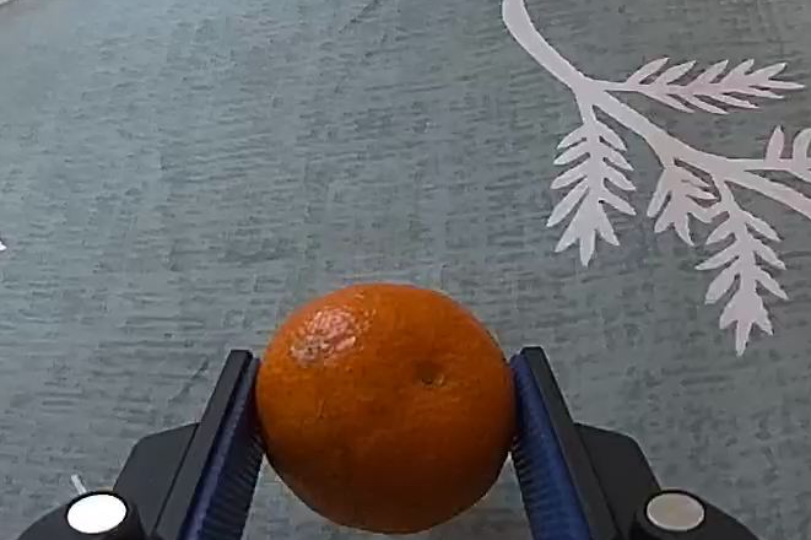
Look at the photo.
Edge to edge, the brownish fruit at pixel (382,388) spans 0.037 m.
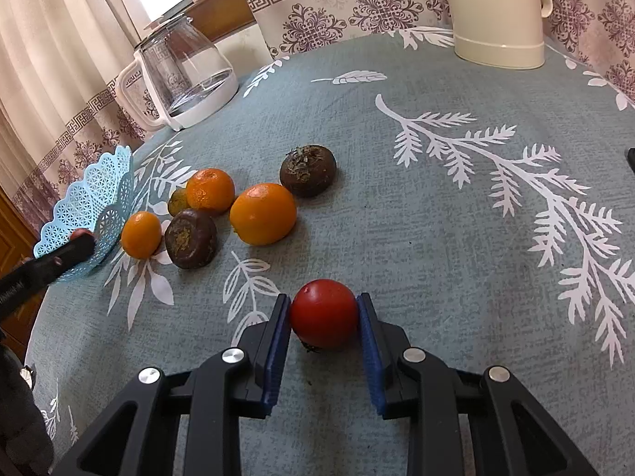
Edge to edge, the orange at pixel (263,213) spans 0.041 m.
